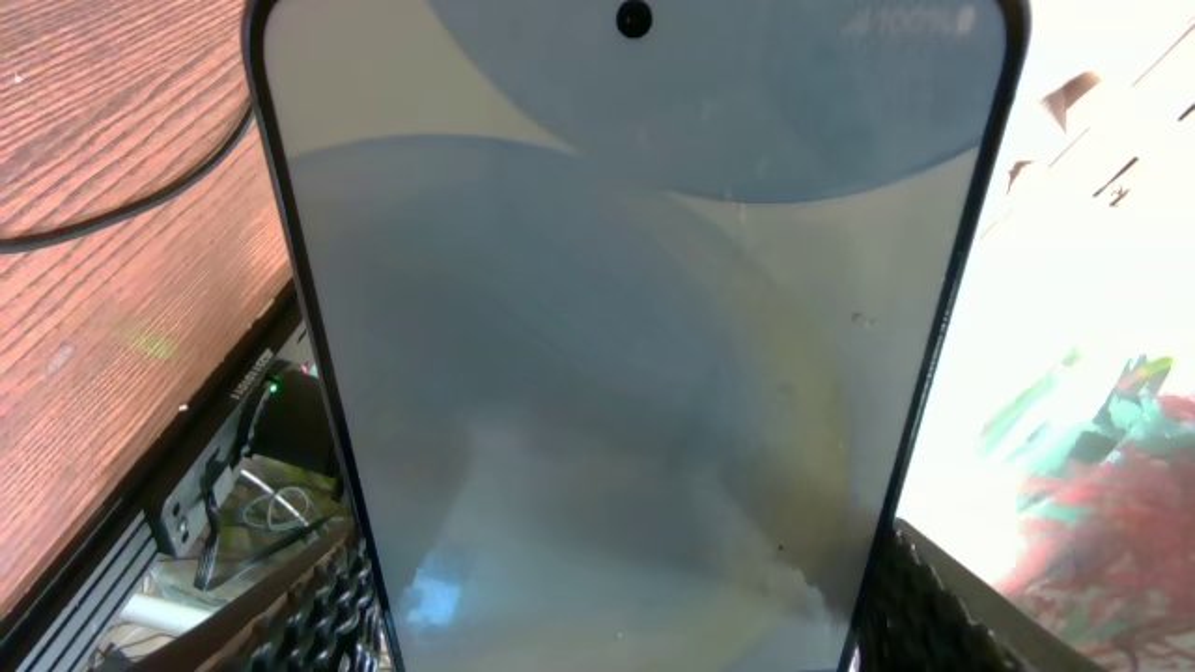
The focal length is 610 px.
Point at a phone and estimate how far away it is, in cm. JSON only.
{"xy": [632, 196], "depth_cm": 6.8}
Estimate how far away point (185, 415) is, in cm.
36.3
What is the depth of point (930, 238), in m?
0.067
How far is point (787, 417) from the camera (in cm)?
7.9
